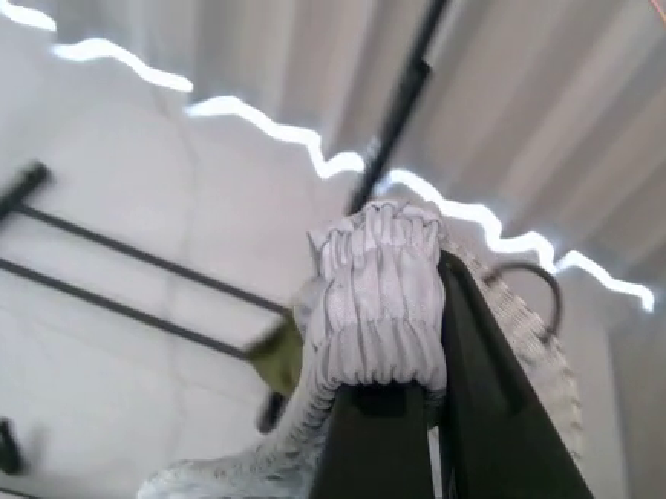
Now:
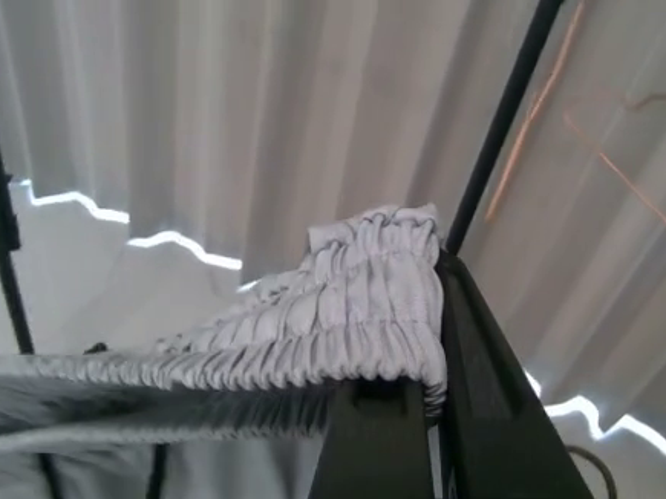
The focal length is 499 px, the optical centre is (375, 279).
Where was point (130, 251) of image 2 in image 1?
[59, 63]
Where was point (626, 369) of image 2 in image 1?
[584, 206]
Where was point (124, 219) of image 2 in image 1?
[50, 26]
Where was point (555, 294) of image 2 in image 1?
[524, 126]
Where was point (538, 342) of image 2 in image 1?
[501, 177]
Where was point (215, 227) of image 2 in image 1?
[156, 37]
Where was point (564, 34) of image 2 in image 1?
out of view
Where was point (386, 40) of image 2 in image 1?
out of view
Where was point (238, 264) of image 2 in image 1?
[187, 85]
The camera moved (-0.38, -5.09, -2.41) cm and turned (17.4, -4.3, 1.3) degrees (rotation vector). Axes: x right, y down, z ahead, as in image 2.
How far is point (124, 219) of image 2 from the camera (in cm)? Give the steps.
Same point in image 1: (50, 26)
Lens distortion: too large to triangulate
Depth by eye ≈ 164.7 cm
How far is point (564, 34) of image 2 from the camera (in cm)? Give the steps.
Same point in image 1: out of view, so can't triangulate
Depth by eye ≈ 101.0 cm
